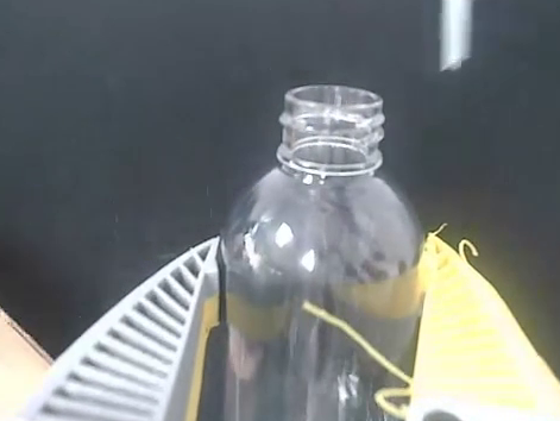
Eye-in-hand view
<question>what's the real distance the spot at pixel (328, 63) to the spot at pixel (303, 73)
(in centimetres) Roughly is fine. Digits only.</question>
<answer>2</answer>
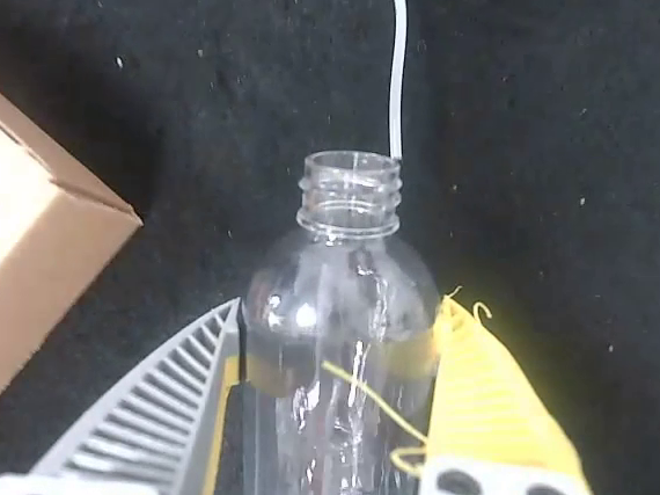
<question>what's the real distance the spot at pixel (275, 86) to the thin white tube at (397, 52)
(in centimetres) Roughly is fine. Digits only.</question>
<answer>5</answer>
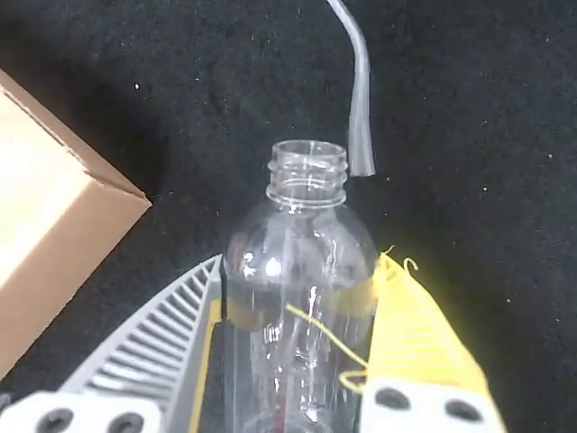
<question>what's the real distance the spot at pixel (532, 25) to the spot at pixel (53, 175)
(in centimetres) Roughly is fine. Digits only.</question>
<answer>23</answer>
